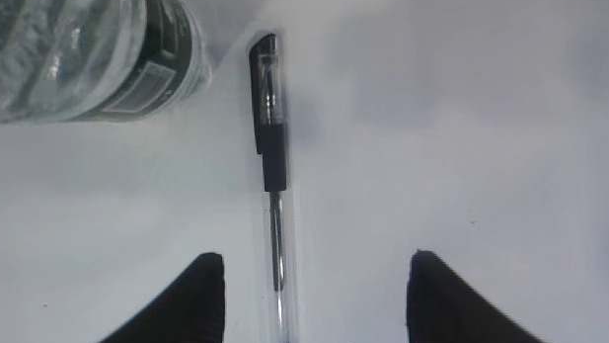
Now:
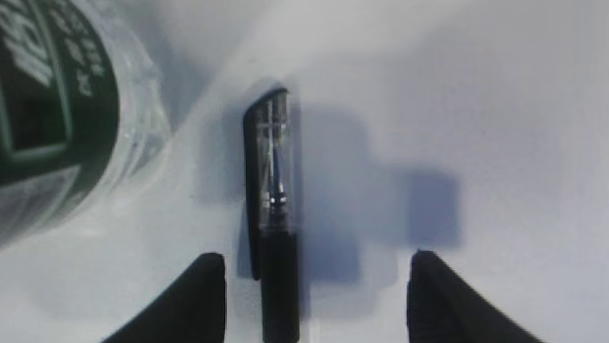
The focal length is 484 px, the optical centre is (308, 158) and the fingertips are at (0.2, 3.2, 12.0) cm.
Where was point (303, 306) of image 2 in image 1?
[289, 170]
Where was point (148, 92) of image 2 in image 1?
[200, 49]
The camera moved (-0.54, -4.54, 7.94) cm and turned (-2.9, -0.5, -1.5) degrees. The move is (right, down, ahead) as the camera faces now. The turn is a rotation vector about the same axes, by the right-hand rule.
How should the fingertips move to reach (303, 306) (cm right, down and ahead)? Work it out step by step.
In image 1: (289, 170)
Lens distortion: small
Corrected for the turn = (289, 170) rotated by (2.9, 0.5, 1.5) degrees = (293, 145)
Disparity in y = 145 − 306 = -161 px
Pixels from centre = 145 − 158 = -13 px
Depth = (focal length × move down − pixels from centre × move ahead) ÷ disparity = (484 × (-4.54) − (-13) × 7.94) ÷ (-161) = (-2197.36 − (-103.22)) ÷ (-161) = -2094.14 ÷ (-161) = 13.0 cm
Right of the camera = (x − centre x) × depth ÷ focal length = (303 − 308) × 13.0 ÷ 484 = -0.1 cm
Down from the camera = (y − centre y) × depth ÷ focal length = (306 − 158) × 13.0 ÷ 484 = 4.0 cm
Offset = (right, down, depth) − fingertips = (-0.1, 4.0, 13.0) − (0.2, 3.2, 12.0) = (-0.3, 0.8, 1.0) cm
Would closing now pinch that exact spot? maybe
